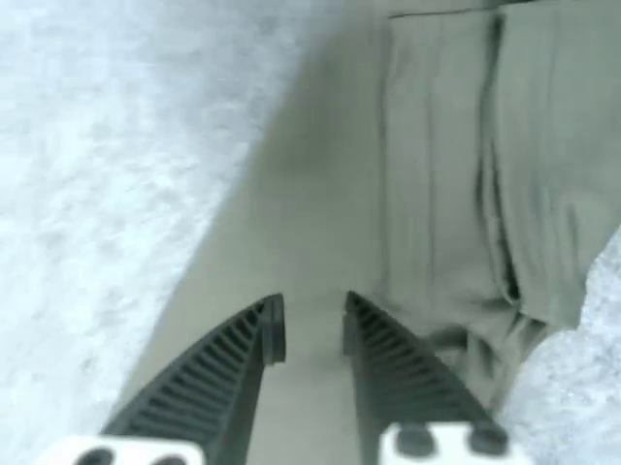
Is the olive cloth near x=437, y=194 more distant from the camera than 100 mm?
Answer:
Yes
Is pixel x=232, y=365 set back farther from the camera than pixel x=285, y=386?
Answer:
No
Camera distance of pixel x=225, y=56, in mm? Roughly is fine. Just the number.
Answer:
184
